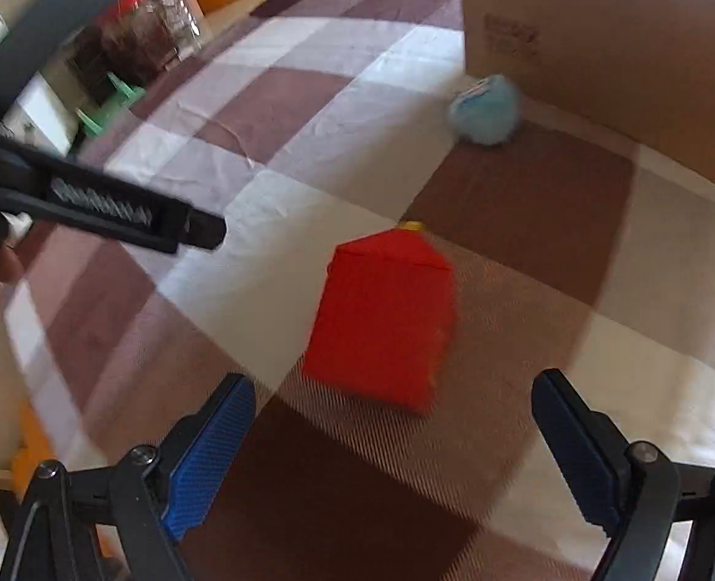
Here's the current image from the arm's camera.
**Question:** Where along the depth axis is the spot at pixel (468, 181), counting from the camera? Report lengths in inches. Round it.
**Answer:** 7 inches from the camera.

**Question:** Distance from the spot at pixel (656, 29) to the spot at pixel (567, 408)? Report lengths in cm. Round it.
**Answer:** approx 17 centimetres

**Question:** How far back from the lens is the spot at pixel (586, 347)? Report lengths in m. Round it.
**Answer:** 0.13 metres from the camera.

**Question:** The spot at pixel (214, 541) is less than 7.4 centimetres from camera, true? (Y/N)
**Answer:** N.

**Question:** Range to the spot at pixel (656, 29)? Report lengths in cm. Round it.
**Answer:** Somewhere near 10 centimetres.

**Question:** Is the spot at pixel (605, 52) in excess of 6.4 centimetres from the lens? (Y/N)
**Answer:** Y.

